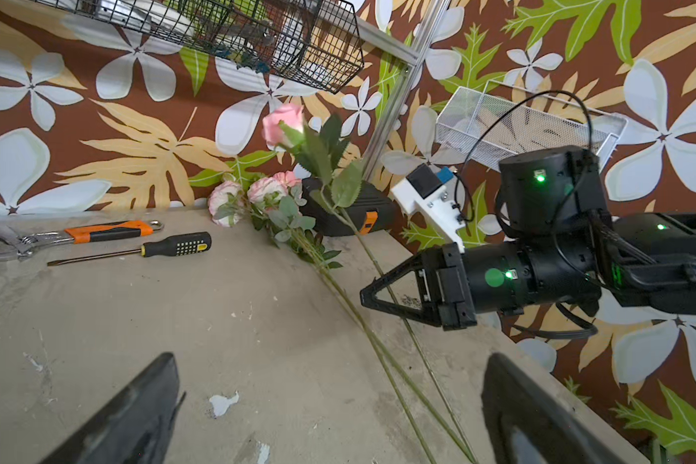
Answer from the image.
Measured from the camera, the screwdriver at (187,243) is 48cm away.
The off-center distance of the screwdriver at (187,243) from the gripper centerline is 21cm left.
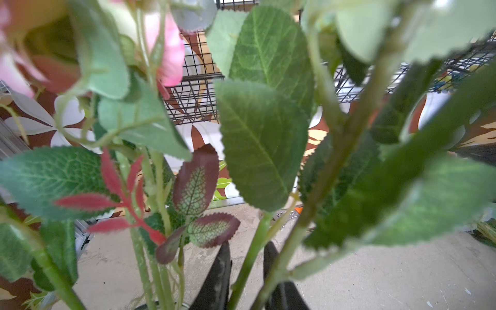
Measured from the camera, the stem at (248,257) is 8cm away.
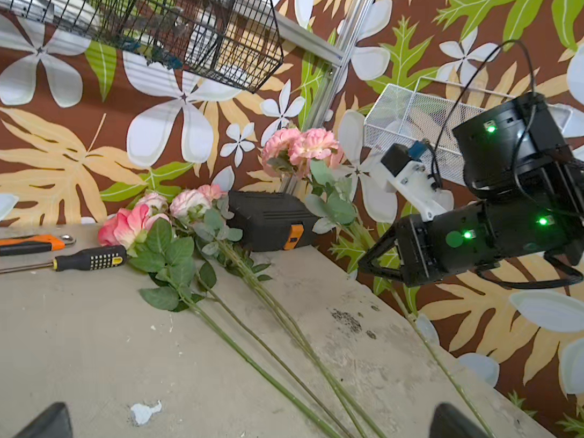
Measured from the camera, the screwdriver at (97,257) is 49cm away.
